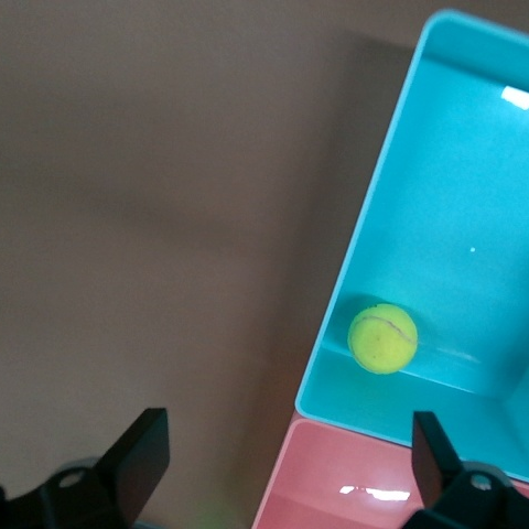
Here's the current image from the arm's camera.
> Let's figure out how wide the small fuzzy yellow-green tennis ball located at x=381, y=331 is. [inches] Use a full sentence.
The real-world width of the small fuzzy yellow-green tennis ball located at x=381, y=331 is close to 2.4 inches.
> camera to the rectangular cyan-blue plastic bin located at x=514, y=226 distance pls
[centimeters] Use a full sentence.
The rectangular cyan-blue plastic bin located at x=514, y=226 has a depth from the camera of 38.1 centimeters.
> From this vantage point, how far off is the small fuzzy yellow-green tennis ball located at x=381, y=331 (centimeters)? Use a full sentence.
The small fuzzy yellow-green tennis ball located at x=381, y=331 lies at roughly 36.9 centimeters from the camera.
